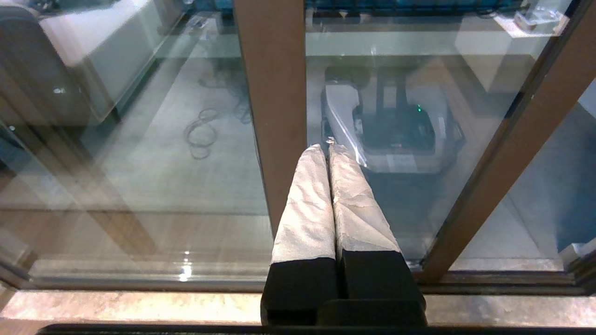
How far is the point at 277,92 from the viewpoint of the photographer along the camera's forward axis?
0.21 meters

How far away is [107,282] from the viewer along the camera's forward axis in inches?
26.51

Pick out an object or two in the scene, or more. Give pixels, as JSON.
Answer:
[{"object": "door glass", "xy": [400, 117]}]

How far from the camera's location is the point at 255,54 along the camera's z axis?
0.18 metres

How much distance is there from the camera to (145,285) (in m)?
0.67

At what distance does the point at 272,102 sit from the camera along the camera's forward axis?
21.3cm

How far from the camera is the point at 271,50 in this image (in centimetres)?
18.2

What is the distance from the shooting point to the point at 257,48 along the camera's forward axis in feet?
0.59
